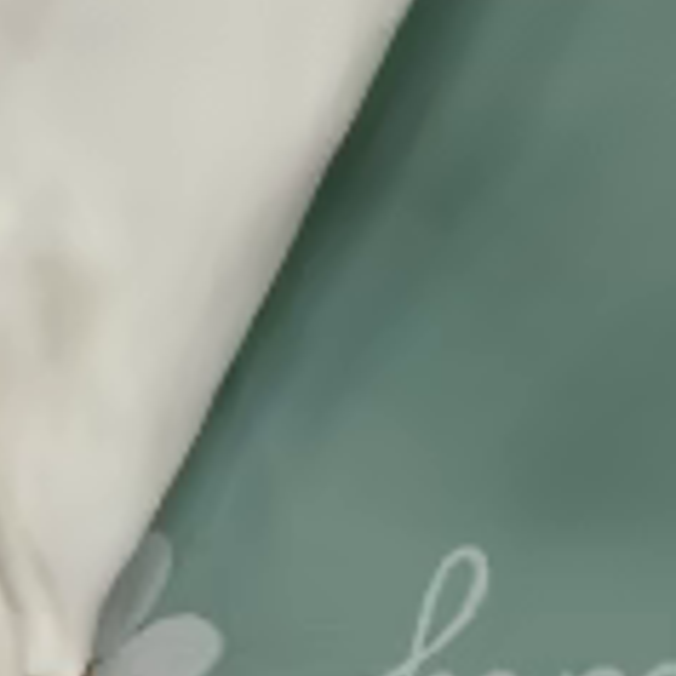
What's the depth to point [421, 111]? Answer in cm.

It's 21.2 cm away.

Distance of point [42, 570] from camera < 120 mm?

Nope.

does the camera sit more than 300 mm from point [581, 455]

Nope.

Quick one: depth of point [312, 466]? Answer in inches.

Close to 9.4 in.

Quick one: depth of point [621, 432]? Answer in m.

0.204 m from the camera.

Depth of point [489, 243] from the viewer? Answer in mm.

Close to 210 mm.

